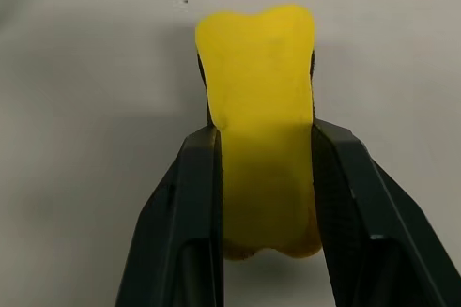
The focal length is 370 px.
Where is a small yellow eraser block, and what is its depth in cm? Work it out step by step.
Location: (256, 55)
Opposite edges: (254, 15), (264, 247)
Size in the image = sqrt((264 - 254)**2 + (247 - 15)**2) = 232 px
Real size ~ 6.0 cm
Distance = focal length * real size / size in the image = 370 * 6.0 / 232 = 9.6 cm
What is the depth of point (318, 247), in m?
0.089
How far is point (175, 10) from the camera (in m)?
0.129
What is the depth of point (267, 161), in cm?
9.2
